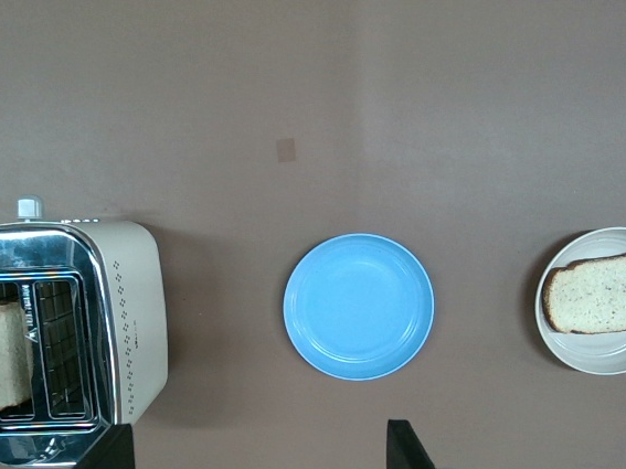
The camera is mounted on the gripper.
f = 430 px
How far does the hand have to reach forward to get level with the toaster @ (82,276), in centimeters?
24.4 centimeters ahead.
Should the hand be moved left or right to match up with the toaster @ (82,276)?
I'm going with left.
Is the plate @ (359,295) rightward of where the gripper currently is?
yes
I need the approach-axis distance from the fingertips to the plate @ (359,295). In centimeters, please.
Close to 41.4 centimeters.
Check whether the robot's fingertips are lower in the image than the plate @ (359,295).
Yes.
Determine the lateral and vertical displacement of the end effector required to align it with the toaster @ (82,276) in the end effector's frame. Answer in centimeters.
It's 18.8 centimeters left and 3.4 centimeters up.
